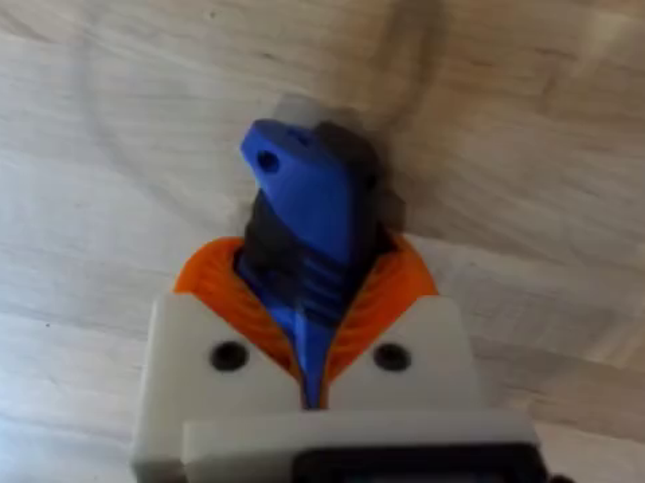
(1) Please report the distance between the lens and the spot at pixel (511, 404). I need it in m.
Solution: 0.254 m
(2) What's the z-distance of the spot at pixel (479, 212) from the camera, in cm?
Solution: 20.4 cm
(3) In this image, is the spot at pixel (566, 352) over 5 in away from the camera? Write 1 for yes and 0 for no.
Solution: 1
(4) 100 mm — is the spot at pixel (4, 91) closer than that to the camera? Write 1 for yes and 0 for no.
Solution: 0
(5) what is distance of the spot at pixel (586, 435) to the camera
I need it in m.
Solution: 0.262 m
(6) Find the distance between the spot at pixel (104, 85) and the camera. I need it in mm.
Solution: 185 mm
